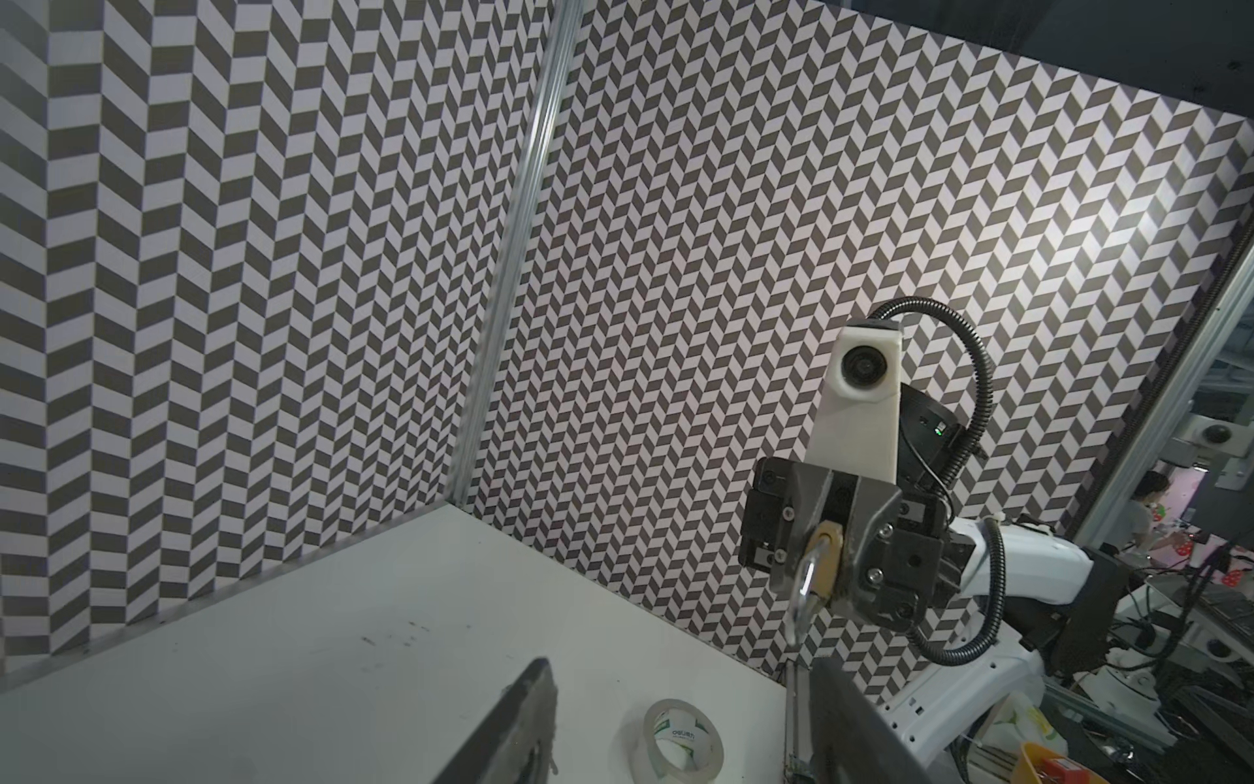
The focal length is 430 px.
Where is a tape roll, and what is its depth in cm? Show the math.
Position in the image: (690, 739)
Opposite edges: (639, 741), (721, 741)
Size in pixels = 721 - 639 = 82 px
Actual size: about 10.4 cm
Depth = focal length * actual size / size in pixels = 430 * 10.4 / 82 = 54.5 cm
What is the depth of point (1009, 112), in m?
0.611
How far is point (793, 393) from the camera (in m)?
0.740
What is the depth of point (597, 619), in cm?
71.1
